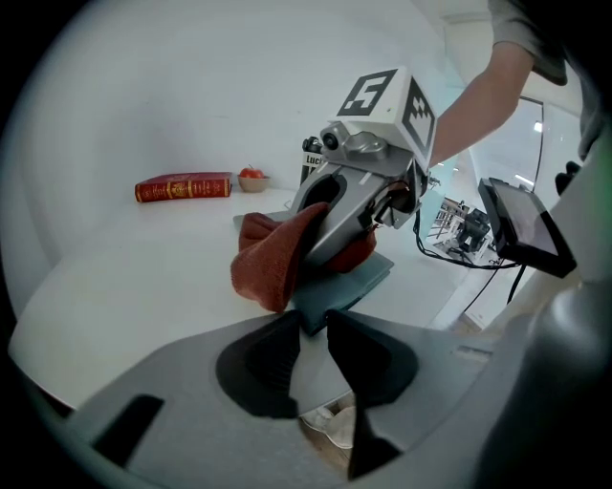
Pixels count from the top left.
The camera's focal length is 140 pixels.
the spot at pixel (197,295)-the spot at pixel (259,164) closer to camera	the spot at pixel (197,295)
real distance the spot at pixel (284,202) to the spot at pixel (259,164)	23.8 centimeters
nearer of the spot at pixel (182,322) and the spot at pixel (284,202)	the spot at pixel (182,322)
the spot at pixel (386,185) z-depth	9.6 centimeters
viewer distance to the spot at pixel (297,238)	9.5 centimeters
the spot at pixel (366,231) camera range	12.1 centimeters
